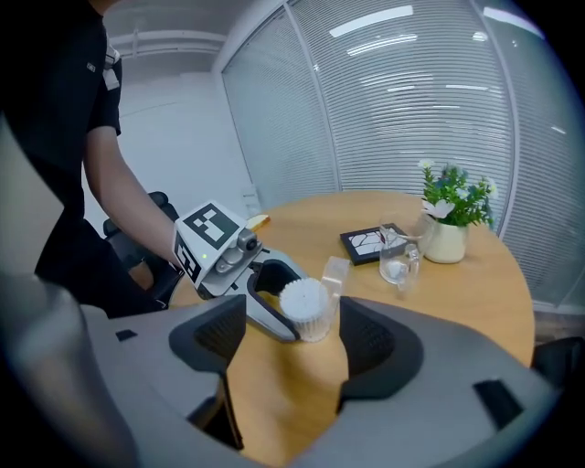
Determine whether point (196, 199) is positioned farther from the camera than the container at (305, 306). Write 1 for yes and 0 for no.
1
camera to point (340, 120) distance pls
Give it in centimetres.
71.9
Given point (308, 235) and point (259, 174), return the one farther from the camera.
point (259, 174)
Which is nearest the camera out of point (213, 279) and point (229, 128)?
point (213, 279)
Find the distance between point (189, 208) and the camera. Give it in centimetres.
126.6
